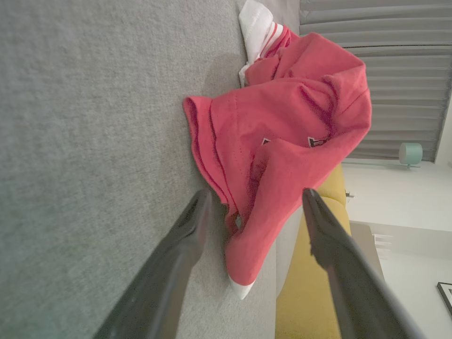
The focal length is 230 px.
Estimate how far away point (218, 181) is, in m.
0.151
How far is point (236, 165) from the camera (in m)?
0.152
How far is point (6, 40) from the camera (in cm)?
6.5
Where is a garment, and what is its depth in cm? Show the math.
Pixel: (284, 127)
Edges: (183, 105), (316, 188)
Apparent size = sqrt((316 - 183)^2 + (188 - 105)^2) = 157 px
Physical size ≈ 9.6 cm
Distance = focal length * physical size / apparent size = 230 * 9.6 / 157 = 14.1 cm
